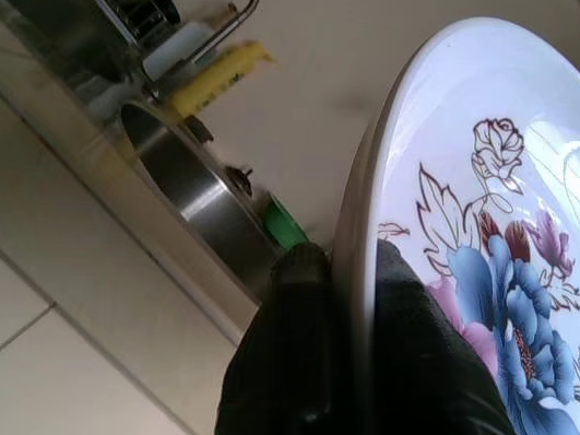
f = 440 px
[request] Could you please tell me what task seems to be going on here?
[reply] Handling a piece of dishware
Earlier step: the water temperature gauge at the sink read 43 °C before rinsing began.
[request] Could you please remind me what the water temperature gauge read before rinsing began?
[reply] 43 °C
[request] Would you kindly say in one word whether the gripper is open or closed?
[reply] Closed
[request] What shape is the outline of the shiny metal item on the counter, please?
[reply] Rounded
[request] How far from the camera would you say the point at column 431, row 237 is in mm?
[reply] Approximately 129 millimetres.
